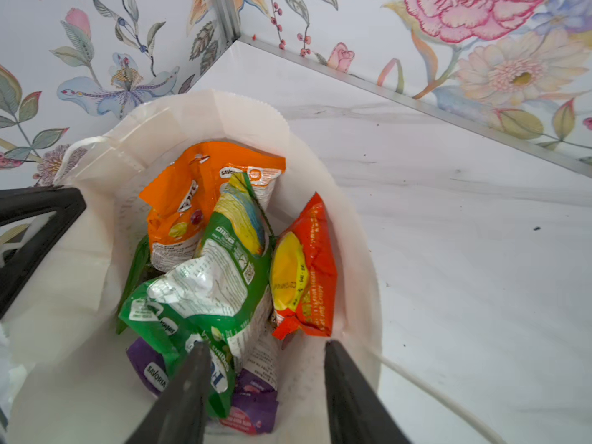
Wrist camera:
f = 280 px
[INFO] gap fingertips the green packet located at (209, 302): 0.095m
[INFO] axial distance tip to the red-orange packet located at (304, 276): 0.090m
[INFO] required lateral move for the red-orange packet located at (304, 276): right
